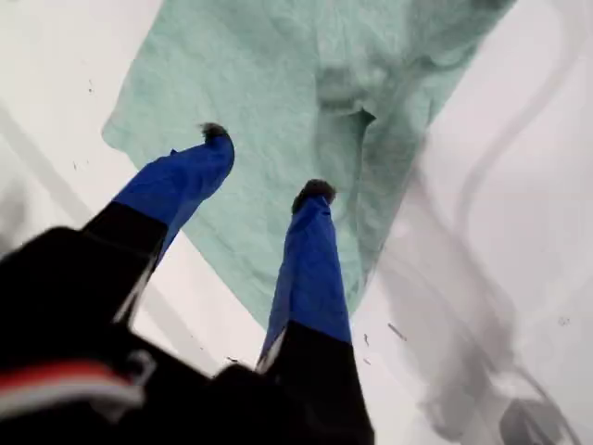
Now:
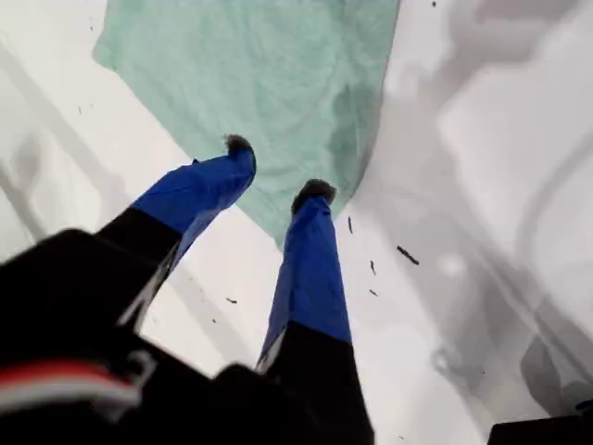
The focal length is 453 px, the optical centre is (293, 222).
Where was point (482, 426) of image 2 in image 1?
out of view
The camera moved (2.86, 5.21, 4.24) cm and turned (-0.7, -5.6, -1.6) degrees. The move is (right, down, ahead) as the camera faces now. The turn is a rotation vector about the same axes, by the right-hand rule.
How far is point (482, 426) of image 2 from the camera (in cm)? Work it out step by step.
In image 1: out of view, so can't triangulate
Estimated depth ≈ 27.2 cm
